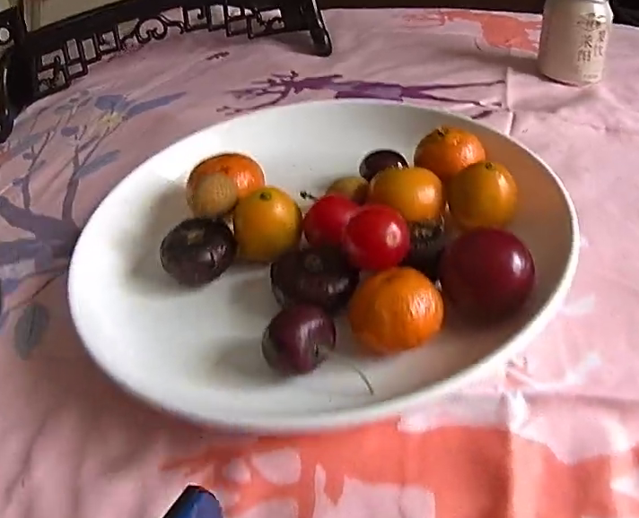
### How far from the camera would you say pixel (466, 152) is? Round it.
12 inches

### Judging by depth only, is pixel (166, 79) nearer to the viewer than pixel (149, 233)?
no

### How much farther into the scene does pixel (638, 224) lie than pixel (330, 449)? Round it.
3 inches

### I want to know how far pixel (481, 446) is from the camera. Round it.
8 inches

### From the camera, how far is pixel (369, 266)? Round it.
9 inches

### Judging from the image, how far is pixel (466, 152) from pixel (481, 446)? Round it.
7 inches

